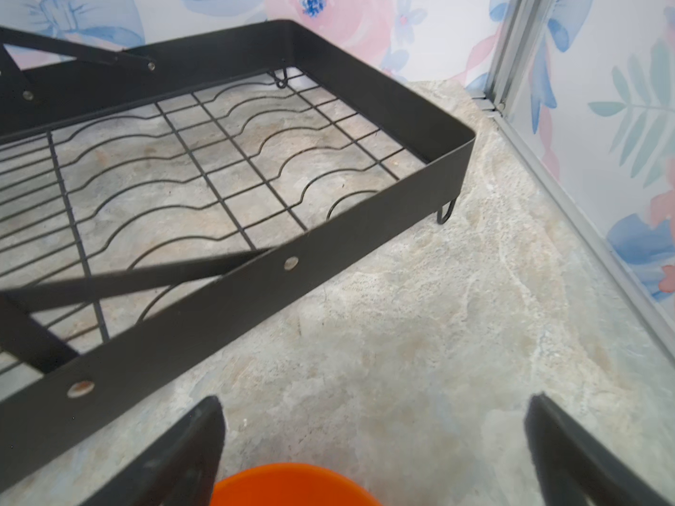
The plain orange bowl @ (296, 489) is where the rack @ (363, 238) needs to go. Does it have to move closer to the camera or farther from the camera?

Closer.

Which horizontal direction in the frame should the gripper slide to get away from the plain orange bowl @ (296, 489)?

Right.

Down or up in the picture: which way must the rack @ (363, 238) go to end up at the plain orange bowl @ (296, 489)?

Down.

